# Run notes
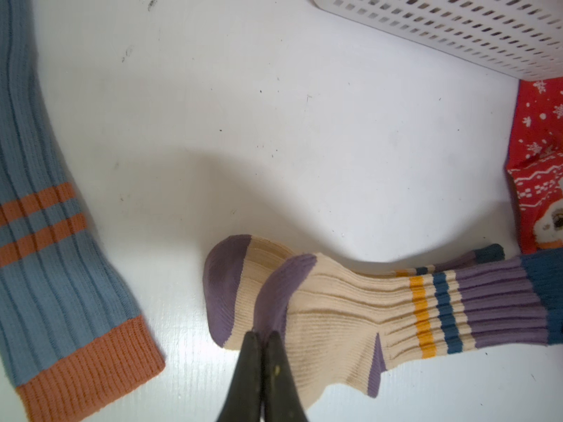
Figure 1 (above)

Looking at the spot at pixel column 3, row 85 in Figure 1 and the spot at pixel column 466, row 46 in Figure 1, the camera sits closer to the spot at pixel column 3, row 85 in Figure 1.
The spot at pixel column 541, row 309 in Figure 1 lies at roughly 23 cm from the camera.
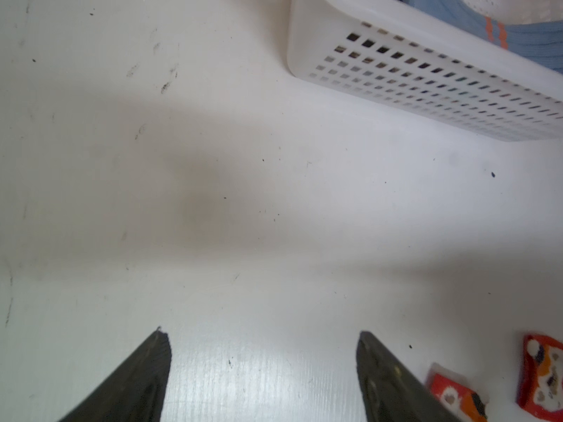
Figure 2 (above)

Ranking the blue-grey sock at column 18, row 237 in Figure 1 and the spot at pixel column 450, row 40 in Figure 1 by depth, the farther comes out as the spot at pixel column 450, row 40 in Figure 1.
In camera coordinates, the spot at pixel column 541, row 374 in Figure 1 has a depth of 31 cm.
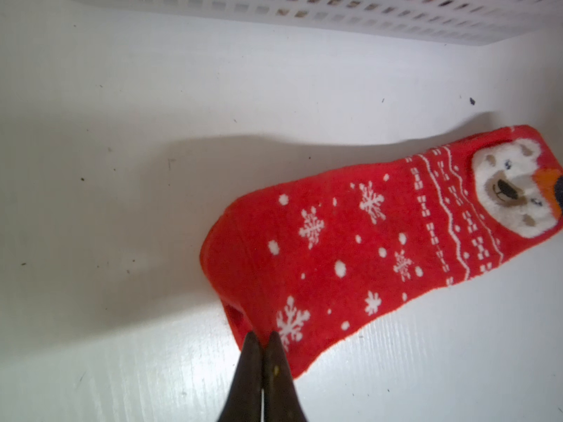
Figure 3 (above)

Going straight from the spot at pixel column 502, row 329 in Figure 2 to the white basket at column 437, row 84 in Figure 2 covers 25 cm.
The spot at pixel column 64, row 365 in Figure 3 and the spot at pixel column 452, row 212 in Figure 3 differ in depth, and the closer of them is the spot at pixel column 64, row 365 in Figure 3.
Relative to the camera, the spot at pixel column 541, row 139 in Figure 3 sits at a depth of 19 cm.
